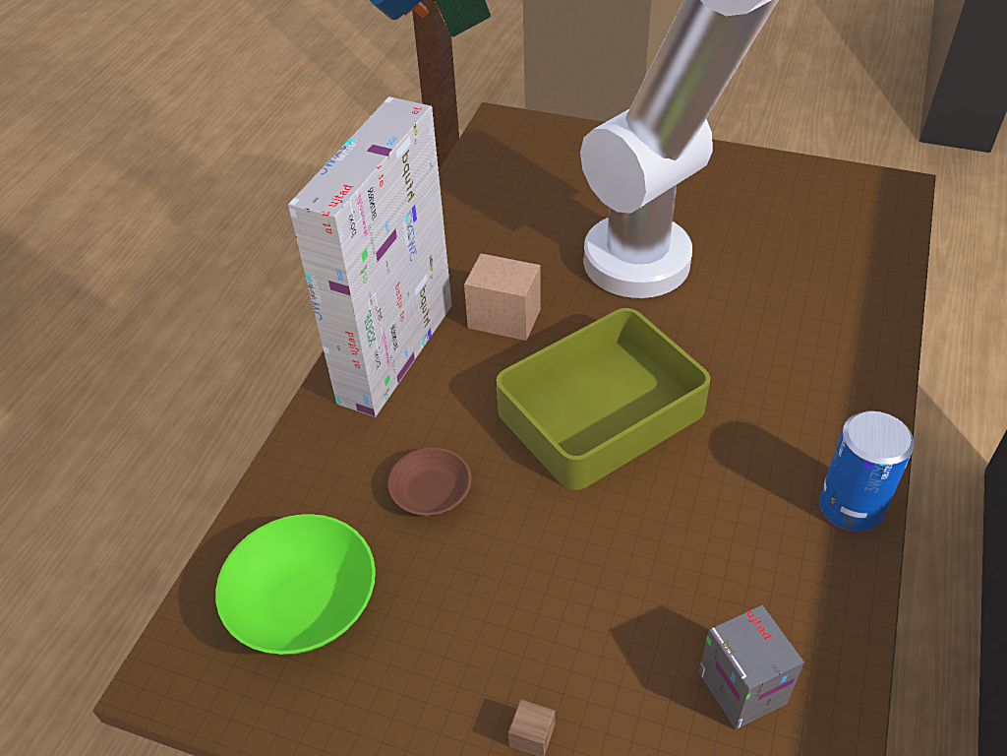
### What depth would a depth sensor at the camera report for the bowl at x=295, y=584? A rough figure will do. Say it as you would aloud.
nine hundred ninety-two millimetres

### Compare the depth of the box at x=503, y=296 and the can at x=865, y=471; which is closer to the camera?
the can

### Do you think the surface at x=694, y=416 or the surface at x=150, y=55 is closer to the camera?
the surface at x=694, y=416

